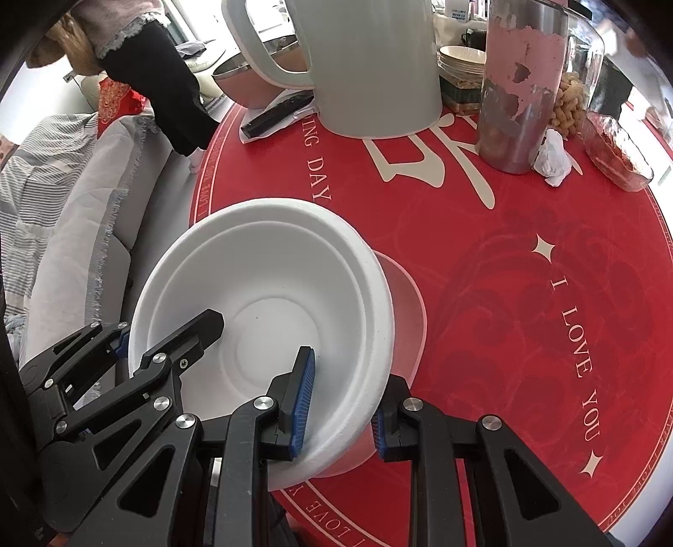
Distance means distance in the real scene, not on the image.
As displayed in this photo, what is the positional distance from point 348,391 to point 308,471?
31mm

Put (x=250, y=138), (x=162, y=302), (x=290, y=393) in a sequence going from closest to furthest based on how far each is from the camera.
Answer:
(x=290, y=393)
(x=162, y=302)
(x=250, y=138)

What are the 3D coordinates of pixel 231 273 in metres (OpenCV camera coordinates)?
(-0.060, -0.008, 0.138)

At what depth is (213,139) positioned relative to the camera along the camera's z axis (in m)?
0.334

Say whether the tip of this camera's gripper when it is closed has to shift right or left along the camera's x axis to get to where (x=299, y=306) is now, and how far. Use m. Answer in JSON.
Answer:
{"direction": "left", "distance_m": 0.023}

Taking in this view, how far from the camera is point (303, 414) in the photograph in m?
0.082

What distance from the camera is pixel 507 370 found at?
14.5 centimetres

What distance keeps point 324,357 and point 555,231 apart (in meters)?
0.221

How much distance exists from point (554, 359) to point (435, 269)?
0.387ft

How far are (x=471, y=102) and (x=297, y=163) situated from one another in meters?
0.222

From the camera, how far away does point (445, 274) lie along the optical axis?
0.586ft

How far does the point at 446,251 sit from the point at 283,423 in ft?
0.544

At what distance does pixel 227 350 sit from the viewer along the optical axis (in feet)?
0.456

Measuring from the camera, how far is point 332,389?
0.364 ft

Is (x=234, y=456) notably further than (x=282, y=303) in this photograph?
No

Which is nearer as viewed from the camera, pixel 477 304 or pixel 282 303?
pixel 282 303

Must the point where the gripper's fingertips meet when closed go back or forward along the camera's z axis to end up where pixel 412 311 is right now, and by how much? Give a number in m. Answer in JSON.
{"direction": "forward", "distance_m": 0.043}

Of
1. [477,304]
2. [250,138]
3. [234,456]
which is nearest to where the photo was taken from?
[234,456]

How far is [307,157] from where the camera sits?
0.256 meters

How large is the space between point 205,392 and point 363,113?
0.279 meters

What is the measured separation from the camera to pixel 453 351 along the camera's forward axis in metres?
0.159

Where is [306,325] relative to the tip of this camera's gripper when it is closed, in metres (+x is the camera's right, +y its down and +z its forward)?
(-0.018, -0.017, 0.007)

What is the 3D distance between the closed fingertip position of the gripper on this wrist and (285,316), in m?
0.039

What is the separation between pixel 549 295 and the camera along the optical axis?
15.3cm

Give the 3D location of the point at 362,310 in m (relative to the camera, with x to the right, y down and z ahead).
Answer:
(0.008, 0.008, 0.092)

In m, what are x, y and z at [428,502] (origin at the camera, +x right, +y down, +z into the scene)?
(0.020, 0.049, 0.041)

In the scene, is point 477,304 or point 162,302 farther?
point 477,304
